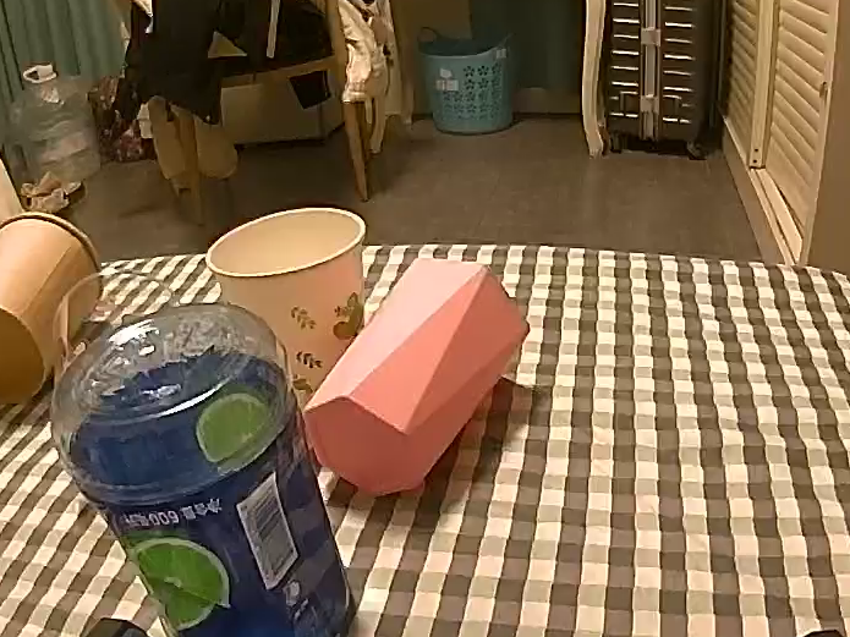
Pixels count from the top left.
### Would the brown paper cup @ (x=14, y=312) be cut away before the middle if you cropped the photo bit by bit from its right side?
No

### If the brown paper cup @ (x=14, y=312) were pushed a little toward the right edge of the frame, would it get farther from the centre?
No

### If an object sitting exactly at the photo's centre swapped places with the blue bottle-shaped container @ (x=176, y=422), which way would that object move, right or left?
Left

